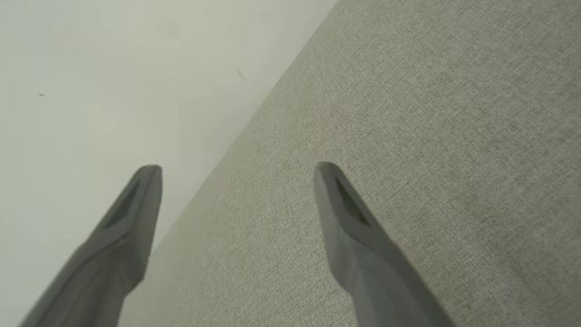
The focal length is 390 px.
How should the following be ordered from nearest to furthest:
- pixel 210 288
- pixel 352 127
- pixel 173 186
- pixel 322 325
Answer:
pixel 322 325, pixel 352 127, pixel 210 288, pixel 173 186

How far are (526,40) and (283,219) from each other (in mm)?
179

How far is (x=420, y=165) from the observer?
0.670 feet

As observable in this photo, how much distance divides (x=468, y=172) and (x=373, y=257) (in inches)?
4.76

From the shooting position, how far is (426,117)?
214 millimetres

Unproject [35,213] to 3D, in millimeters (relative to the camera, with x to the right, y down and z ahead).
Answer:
(-478, 94, 668)

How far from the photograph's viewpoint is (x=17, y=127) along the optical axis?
1.870 ft

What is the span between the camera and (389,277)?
0.247ft

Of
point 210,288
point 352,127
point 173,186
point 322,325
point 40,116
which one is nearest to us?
point 322,325

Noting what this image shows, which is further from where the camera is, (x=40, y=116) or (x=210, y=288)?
(x=40, y=116)

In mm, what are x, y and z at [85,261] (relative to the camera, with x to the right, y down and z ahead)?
(-42, 20, 74)

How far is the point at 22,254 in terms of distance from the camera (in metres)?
0.721

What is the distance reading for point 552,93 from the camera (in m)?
0.167

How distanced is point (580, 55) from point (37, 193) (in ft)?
2.477

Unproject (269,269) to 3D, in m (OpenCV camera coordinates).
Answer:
(-0.015, 0.076, 0.272)

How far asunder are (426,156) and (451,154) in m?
0.014

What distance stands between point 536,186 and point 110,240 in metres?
0.157

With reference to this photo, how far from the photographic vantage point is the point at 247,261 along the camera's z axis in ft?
0.985

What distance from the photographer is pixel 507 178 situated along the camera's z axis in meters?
0.167

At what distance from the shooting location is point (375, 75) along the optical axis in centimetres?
26.7

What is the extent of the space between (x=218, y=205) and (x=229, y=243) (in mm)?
73

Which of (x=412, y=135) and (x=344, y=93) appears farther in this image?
(x=344, y=93)

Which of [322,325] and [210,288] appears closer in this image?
[322,325]
